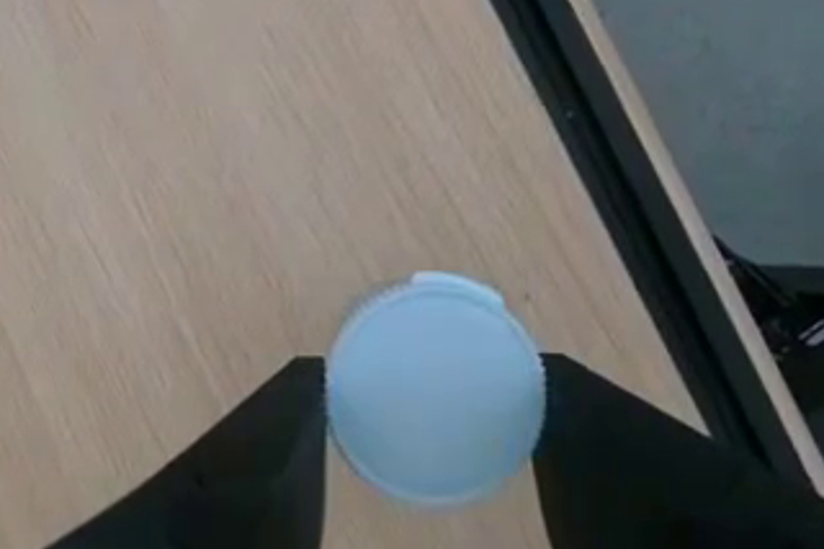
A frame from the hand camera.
Q1. How far back from the lens is the tiny pale-blue bottle? Tell me briefly.
A1. Around 95 mm.

